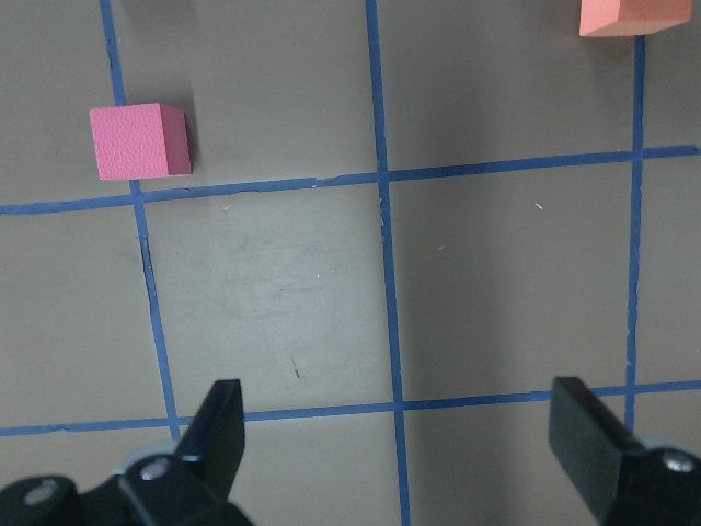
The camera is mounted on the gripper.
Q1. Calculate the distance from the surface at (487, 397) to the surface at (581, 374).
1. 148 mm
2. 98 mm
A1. 2

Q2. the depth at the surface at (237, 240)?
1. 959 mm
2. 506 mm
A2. 2

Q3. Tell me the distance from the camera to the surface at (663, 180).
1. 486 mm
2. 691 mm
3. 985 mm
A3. 1

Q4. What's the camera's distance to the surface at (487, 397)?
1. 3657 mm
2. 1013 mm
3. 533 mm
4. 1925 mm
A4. 3

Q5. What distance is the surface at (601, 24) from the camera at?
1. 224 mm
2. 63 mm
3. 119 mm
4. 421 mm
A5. 4

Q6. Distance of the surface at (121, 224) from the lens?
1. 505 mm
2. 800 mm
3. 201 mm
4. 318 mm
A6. 1

